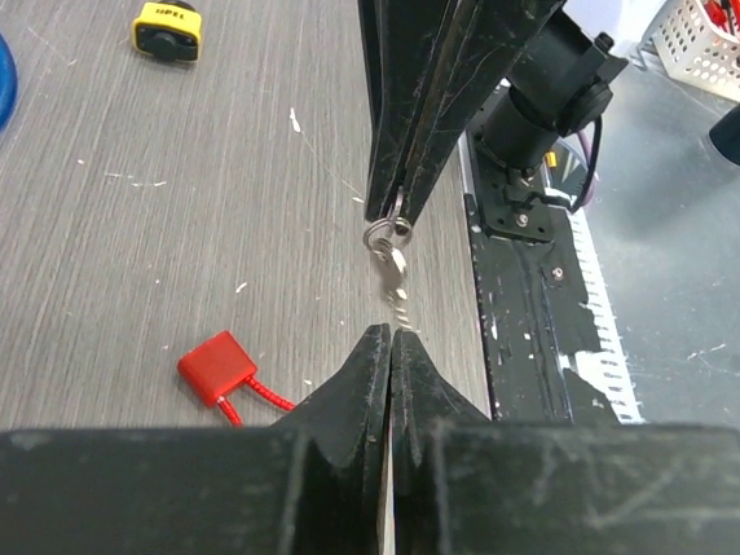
Prompt: Distance of the spot at pixel <106, 357> from the lens?
Response: ~32.1 cm.

Prompt: Find the depth of the spot at pixel <86, 339>.
Response: ~32.3 cm.

Prompt: Depth ordering question: the spot at pixel <109, 211> in front of the spot at pixel <604, 360> relative to the camera? Write 1 for yes and 0 for no.
Response: 1

Prompt: How far back from the lens is the spot at pixel <717, 171>?
Response: ~65.4 cm.

Prompt: I need to know which of the spot at pixel <392, 352> and the spot at pixel <718, 342> is farther from the camera.
Response: The spot at pixel <718, 342>.

Prompt: Please determine how far apart the spot at pixel <109, 211> and the spot at pixel <392, 352> are.
Response: ~30.7 cm.

